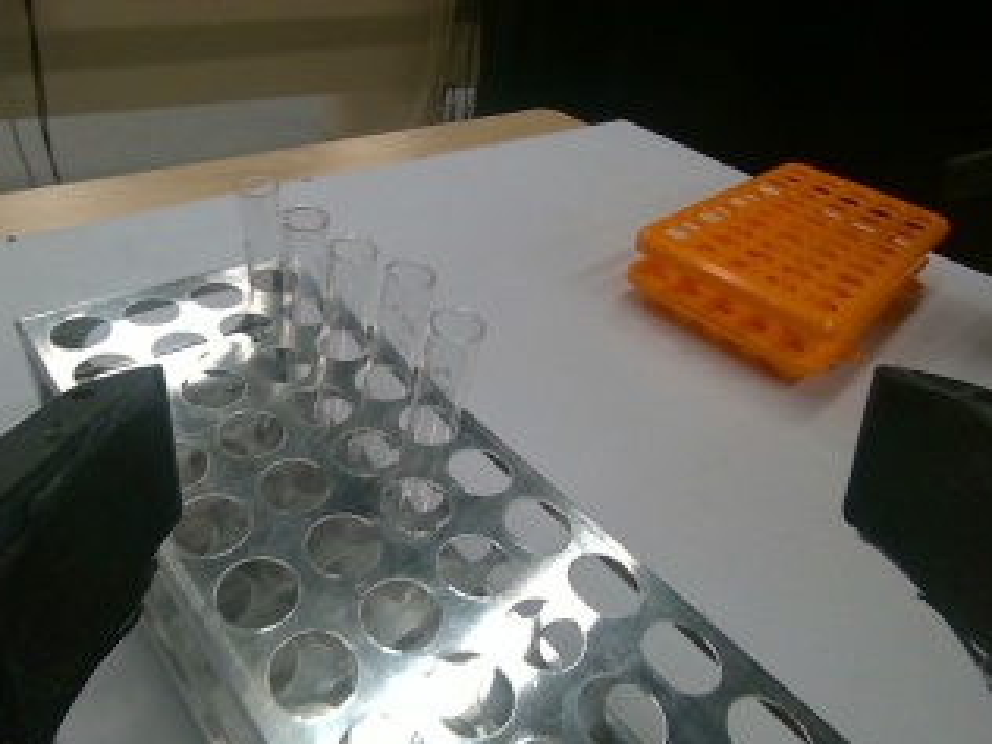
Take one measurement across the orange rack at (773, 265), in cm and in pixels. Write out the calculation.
Real size ≈ 12.6 cm
Edge pixels: (686, 208), (882, 307)
Apparent size = √((882 - 686)² + (307 - 208)²) = 220 px
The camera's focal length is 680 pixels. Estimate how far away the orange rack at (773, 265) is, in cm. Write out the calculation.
Depth = focal length · real size / apparent size = 680 · 12.6 / 220 = 38.9 cm
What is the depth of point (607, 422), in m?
0.33
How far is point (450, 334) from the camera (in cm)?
18.5
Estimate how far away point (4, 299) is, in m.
0.34
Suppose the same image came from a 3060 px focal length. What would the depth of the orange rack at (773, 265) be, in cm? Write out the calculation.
Depth = focal length · real size / apparent size = 3060 · 12.6 / 220 = 175.3 cm
